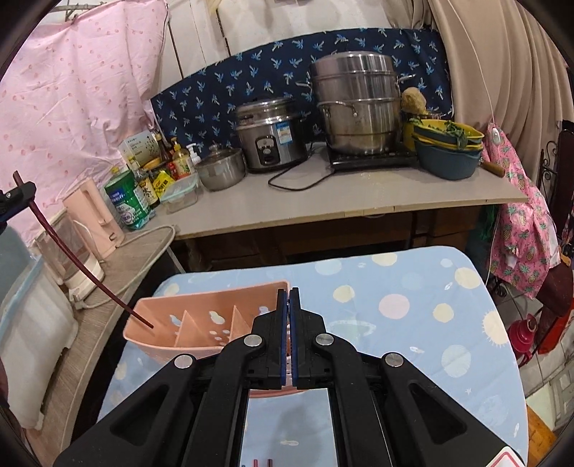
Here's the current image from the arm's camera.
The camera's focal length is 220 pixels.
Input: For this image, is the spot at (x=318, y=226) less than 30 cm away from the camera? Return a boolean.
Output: False
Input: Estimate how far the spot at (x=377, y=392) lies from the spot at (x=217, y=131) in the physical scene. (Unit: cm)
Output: 117.1 cm
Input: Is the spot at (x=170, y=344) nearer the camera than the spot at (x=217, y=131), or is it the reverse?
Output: The spot at (x=170, y=344)
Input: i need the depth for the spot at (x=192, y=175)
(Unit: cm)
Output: 79.4 cm
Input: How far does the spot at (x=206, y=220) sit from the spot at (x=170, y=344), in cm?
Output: 41.9 cm
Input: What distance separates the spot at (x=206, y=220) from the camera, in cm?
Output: 60.2 cm
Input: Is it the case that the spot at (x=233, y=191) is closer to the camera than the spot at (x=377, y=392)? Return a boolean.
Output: False
